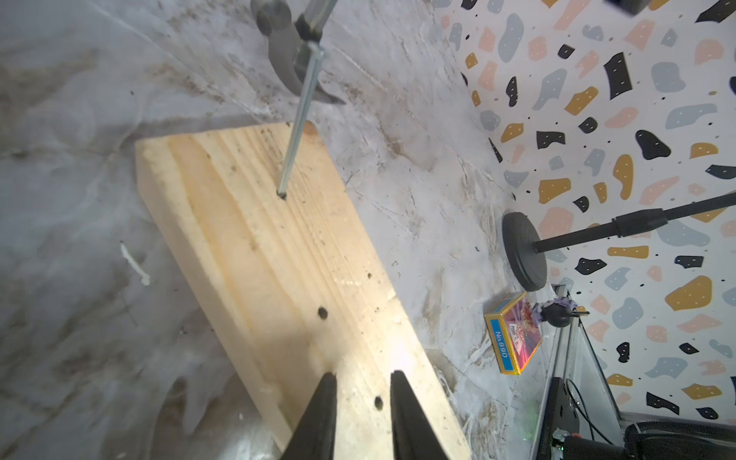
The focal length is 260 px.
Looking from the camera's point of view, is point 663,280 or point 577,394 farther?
point 663,280

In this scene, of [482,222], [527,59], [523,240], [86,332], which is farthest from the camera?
[527,59]

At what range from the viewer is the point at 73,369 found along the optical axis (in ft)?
0.295

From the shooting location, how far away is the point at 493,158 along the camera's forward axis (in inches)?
16.99

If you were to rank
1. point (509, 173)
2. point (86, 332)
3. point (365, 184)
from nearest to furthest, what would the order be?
point (86, 332)
point (365, 184)
point (509, 173)

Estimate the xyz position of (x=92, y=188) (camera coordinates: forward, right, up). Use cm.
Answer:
(10.5, -11.0, 2.0)

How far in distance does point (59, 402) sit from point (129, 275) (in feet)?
0.139

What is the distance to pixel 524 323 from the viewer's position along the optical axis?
0.988ft

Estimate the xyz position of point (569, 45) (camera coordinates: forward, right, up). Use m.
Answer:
(0.403, 0.321, 0.282)

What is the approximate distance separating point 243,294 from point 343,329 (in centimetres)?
4.5

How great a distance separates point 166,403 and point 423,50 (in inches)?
17.02

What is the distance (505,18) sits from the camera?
0.437m

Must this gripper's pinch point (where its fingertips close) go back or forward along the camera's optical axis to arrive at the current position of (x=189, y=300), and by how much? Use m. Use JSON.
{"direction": "forward", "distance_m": 0.021}

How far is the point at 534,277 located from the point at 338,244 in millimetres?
355

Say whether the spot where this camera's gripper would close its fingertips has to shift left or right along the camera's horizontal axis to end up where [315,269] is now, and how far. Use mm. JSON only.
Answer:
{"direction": "left", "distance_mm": 22}

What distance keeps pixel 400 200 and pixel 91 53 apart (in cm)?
20.3

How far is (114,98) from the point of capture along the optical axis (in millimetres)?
118

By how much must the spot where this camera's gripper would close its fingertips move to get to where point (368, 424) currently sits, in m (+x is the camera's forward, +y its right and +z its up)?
(0.016, 0.002, -0.025)

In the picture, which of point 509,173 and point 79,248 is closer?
point 79,248

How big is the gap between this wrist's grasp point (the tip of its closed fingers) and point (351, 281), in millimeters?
46

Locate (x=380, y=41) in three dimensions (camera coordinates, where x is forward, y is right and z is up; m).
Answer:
(0.288, 0.020, 0.206)

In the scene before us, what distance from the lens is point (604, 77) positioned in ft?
1.285

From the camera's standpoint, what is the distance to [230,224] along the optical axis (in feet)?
0.335

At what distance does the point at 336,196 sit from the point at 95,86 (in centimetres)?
11.5

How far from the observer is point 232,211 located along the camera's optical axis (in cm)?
10.4

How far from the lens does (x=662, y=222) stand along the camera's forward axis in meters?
0.291

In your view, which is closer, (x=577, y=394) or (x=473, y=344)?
(x=473, y=344)
